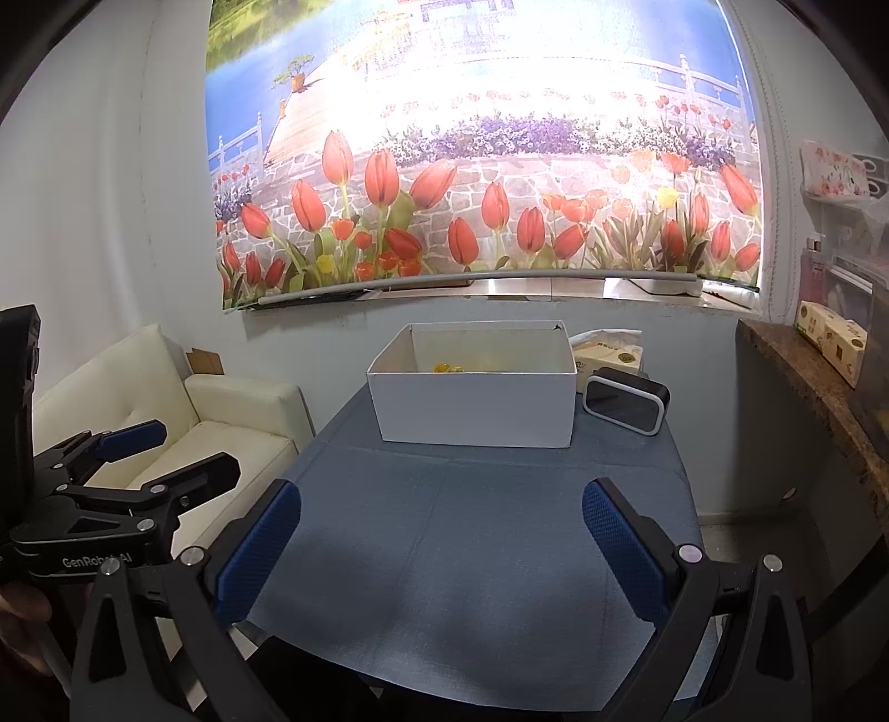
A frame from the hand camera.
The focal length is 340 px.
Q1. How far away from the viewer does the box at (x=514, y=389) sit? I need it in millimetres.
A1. I'd estimate 431 millimetres.

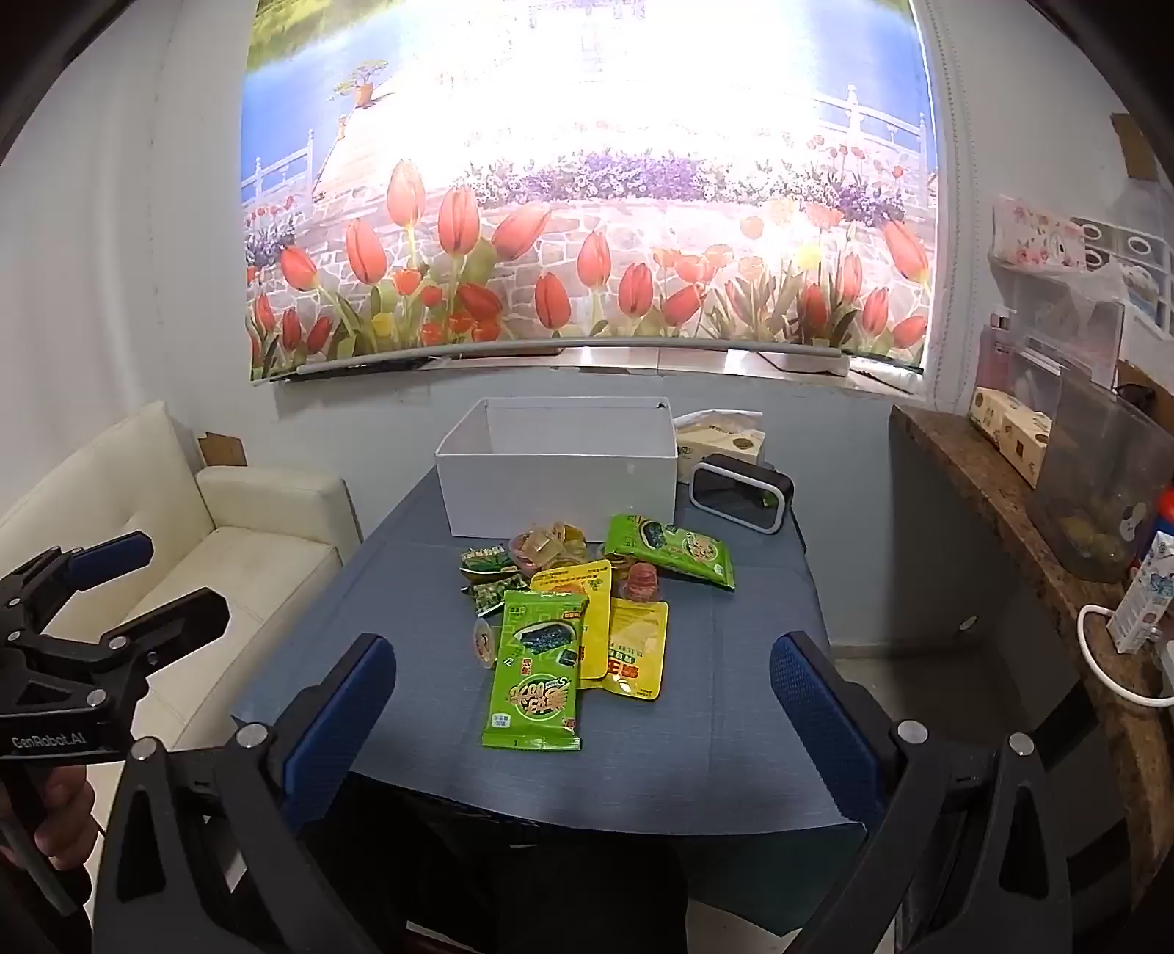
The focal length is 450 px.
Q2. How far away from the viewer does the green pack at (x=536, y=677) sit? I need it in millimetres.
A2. I'd estimate 360 millimetres.

